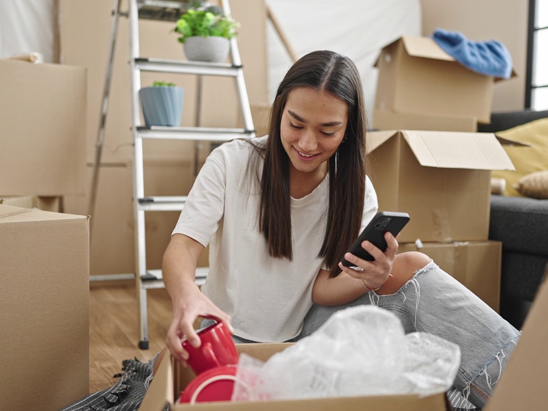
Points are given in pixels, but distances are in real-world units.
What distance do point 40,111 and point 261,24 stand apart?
4.62ft

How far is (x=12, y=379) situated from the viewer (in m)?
1.03

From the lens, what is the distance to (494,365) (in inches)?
41.0

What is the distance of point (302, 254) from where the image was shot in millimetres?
1245

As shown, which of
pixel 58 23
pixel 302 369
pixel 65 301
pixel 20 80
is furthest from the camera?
pixel 58 23

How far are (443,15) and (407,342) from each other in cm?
295

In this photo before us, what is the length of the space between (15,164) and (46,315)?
94 cm

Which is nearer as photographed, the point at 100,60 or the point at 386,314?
the point at 386,314

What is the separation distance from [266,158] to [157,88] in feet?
2.91

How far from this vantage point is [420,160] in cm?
163

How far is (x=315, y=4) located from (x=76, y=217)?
249cm

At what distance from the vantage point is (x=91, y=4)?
2653 millimetres

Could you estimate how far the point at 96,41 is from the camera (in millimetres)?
2669

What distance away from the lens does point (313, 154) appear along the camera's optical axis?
112cm

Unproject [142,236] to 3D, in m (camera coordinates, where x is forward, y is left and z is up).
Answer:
(1.90, 0.41, -0.10)

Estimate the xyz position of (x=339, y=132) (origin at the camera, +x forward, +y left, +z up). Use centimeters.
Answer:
(112, -12, 13)

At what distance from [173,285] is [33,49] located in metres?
1.97

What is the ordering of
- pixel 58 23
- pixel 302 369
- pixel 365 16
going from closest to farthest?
pixel 302 369 → pixel 58 23 → pixel 365 16

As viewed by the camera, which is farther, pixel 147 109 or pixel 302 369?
pixel 147 109

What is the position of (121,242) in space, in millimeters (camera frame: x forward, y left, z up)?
(2763, 693, -167)

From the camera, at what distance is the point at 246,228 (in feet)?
3.99

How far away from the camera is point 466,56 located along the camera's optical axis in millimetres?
2366

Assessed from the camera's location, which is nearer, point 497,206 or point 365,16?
point 497,206
